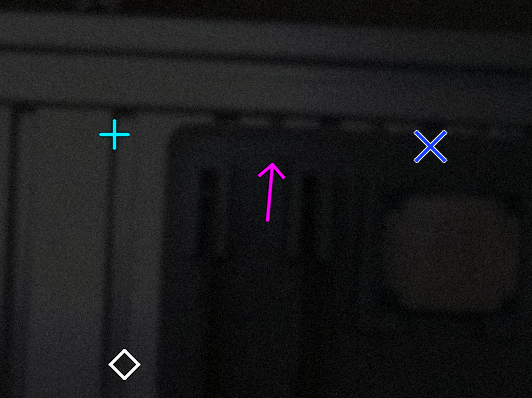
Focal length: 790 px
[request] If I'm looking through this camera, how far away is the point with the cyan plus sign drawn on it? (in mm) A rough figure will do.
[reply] 305 millimeters.
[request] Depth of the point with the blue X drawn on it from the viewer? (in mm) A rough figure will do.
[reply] 304 millimeters.
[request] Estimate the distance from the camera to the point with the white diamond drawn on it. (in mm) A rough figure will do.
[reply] 300 millimeters.
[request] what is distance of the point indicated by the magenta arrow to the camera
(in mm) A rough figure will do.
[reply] 298 millimeters.
